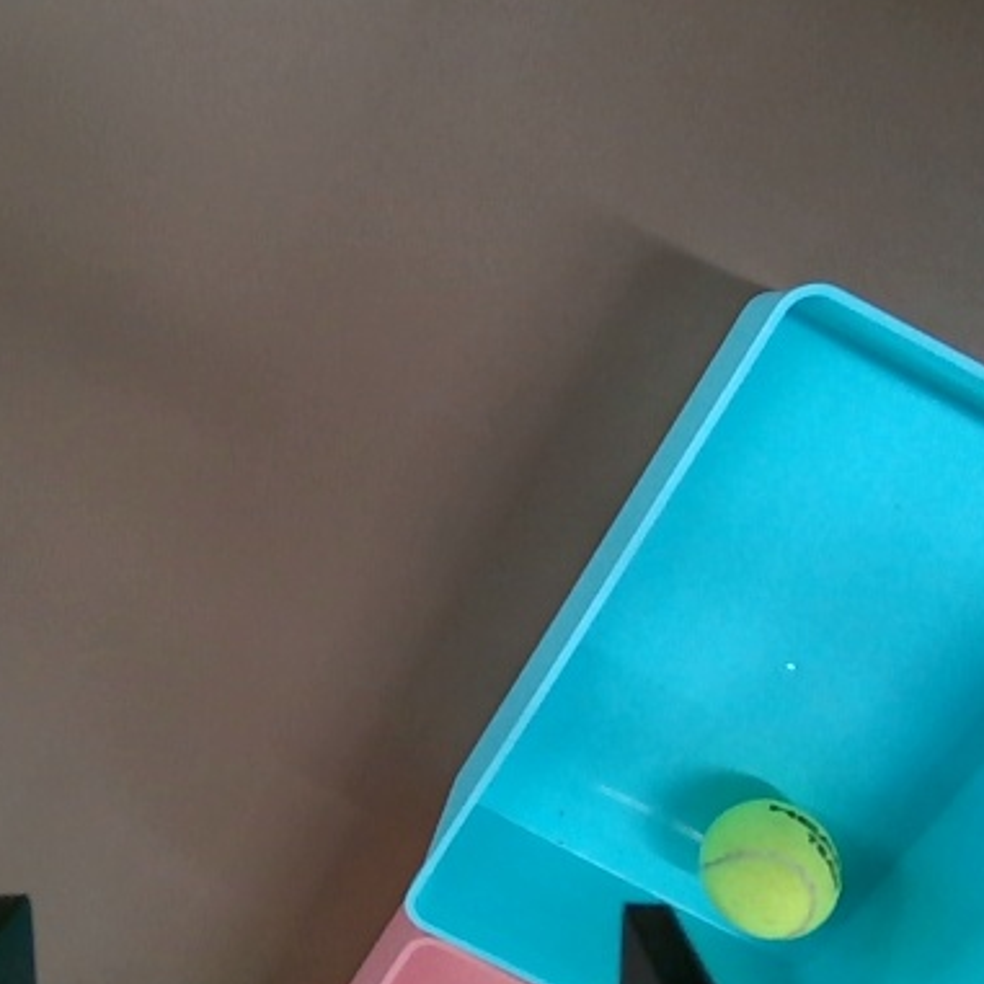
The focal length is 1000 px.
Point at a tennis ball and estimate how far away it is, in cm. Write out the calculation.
Location: (770, 874)
Opposite edges: (701, 869), (840, 869)
Size in the image = 840 − 701 = 139 px
Physical size ≈ 6.4 cm
Distance = focal length × physical size / size in the image = 1000 × 6.4 / 139 = 46.0 cm
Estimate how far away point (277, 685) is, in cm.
52.7
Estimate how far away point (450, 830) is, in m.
0.439
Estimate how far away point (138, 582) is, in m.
0.518
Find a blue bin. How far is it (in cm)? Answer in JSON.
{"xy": [892, 597], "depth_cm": 46.3}
